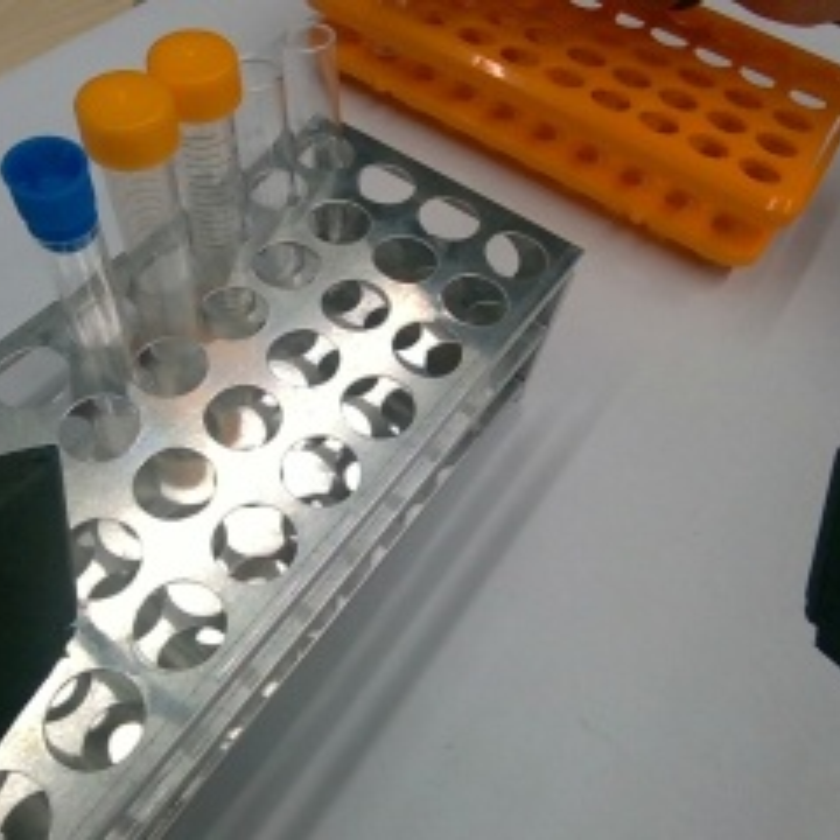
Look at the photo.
(1) If the hand sits mid-frame, which side of it, right or left, has more room to spare because of the orange rack seen at column 677, row 113?
Solution: Left
(2) After flipping this image so left swaps with right, is the blue cap seen at column 43, row 166 on the left or right?
Solution: Right
